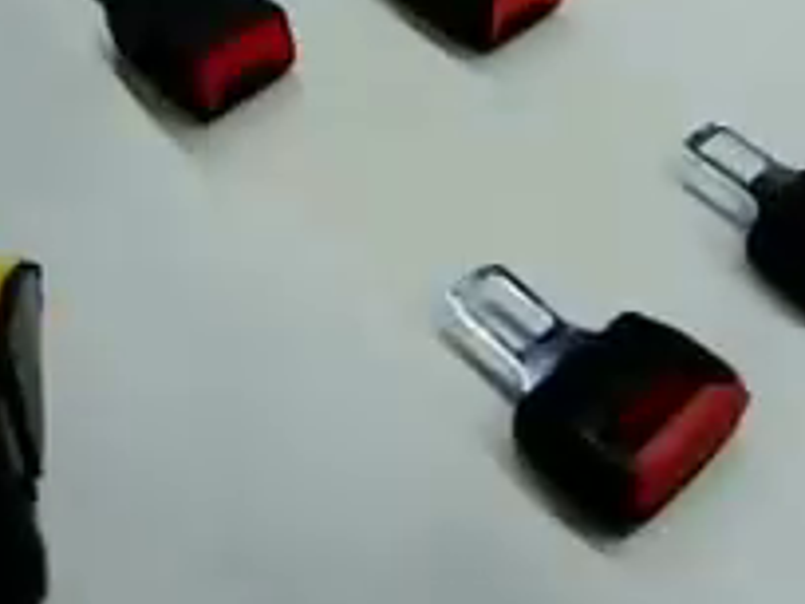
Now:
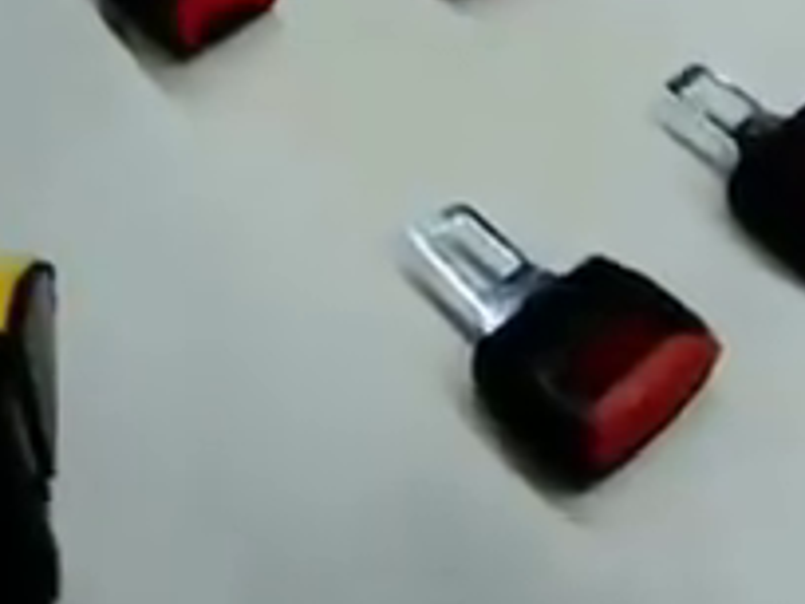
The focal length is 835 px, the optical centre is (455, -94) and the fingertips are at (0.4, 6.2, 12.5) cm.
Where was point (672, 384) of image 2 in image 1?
[707, 432]
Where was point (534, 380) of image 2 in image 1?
[578, 435]
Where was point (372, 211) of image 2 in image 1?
[403, 274]
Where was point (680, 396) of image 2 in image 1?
[713, 443]
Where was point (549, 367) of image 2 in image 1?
[591, 422]
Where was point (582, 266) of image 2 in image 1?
[614, 323]
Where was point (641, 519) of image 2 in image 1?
[676, 559]
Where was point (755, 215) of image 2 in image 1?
[775, 266]
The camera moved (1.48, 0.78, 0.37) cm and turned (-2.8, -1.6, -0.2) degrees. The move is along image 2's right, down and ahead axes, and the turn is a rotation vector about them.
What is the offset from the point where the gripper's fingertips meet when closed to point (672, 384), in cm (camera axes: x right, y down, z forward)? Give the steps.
Same point in image 1: (707, 432)
Lens distortion: too large to triangulate
Depth by eye ≈ 16.7 cm
Right of the camera ≈ 5.1 cm
Down from the camera ≈ 11.2 cm
Offset = (right, down, depth) − fingertips = (5.1, 11.2, 16.7) − (0.4, 6.2, 12.5) = (4.7, 5.0, 4.2) cm
Between the fingers? no
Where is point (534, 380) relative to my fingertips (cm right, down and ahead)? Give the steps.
Same point in image 1: (578, 435)
Lens distortion: too large to triangulate
Depth by eye ≈ 16.8 cm
Right of the camera ≈ 1.8 cm
Down from the camera ≈ 10.8 cm
Offset = (right, down, depth) − fingertips = (1.8, 10.8, 16.8) − (0.4, 6.2, 12.5) = (1.4, 4.6, 4.3) cm
Between the fingers? no
